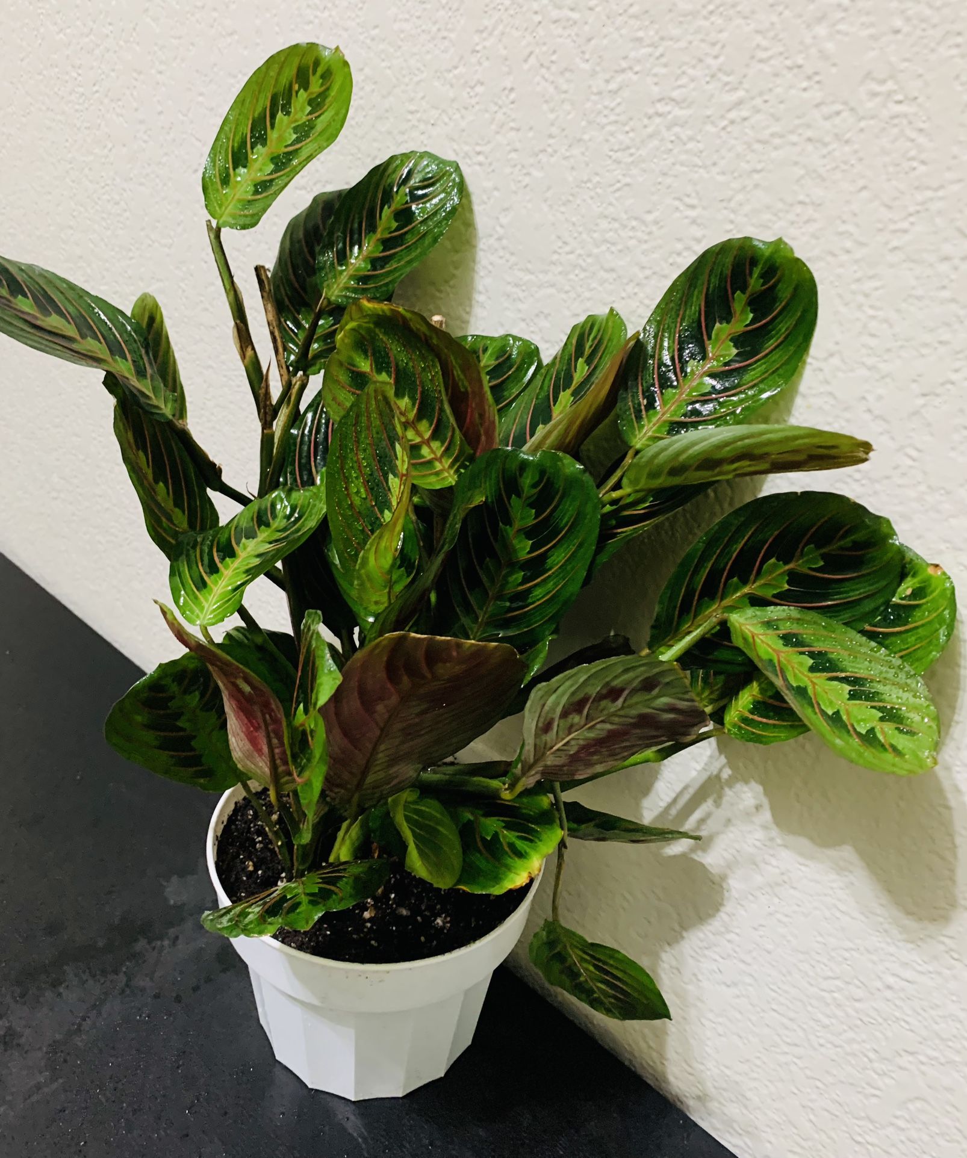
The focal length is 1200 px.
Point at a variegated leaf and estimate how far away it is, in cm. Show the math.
Pixel: (721, 342)
Endpoints: (625, 439), (797, 259)
Size in the image = sqrt((797 - 625)^2 + (439 - 259)^2) = 249 px
Actual size ≈ 8.7 cm
Distance = focal length * actual size / size in the image = 1200 * 8.7 / 249 = 41.9 cm
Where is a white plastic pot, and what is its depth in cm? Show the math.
Pixel: (367, 1003)
Endpoints: (249, 973), (474, 1028)
Size in the image = sqrt((474 - 249)^2 + (1028 - 973)^2) = 232 px
Actual size ≈ 10.0 cm
Distance = focal length * actual size / size in the image = 1200 * 10.0 / 232 = 51.7 cm
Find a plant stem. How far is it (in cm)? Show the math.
Pixel: (236, 314)
Endpoints: (209, 221), (257, 404)
Size in the image = sqrt((257 - 209)^2 + (404 - 221)^2) = 189 px
Actual size ≈ 7.3 cm
Distance = focal length * actual size / size in the image = 1200 * 7.3 / 189 = 46.3 cm
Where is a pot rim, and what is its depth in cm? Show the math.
Pixel: (330, 960)
Endpoints: (208, 865), (478, 948)
Size in the image = sqrt((478 - 208)^2 + (948 - 865)^2) = 282 px
Actual size ≈ 11.6 cm
Distance = focal length * actual size / size in the image = 1200 * 11.6 / 282 = 49.4 cm
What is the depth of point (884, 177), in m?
0.390
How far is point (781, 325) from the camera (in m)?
0.413
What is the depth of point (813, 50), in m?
0.392
